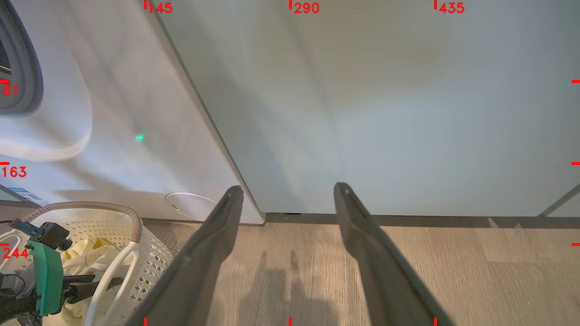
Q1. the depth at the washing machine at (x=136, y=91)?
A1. 19.6cm

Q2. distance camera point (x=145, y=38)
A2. 16.0cm

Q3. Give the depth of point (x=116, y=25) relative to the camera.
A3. 15.3cm

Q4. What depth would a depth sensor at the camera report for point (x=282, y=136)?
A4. 22.7cm

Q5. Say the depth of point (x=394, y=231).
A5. 41.6cm

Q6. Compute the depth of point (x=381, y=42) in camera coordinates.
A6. 15.0cm

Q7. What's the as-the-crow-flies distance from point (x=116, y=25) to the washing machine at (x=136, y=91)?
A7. 5.7cm

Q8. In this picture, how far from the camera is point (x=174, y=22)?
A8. 15.1cm

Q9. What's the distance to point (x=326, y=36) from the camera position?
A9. 15.1cm

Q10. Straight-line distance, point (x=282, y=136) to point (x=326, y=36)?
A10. 10.2cm

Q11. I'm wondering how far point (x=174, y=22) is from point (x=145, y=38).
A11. 2.9cm

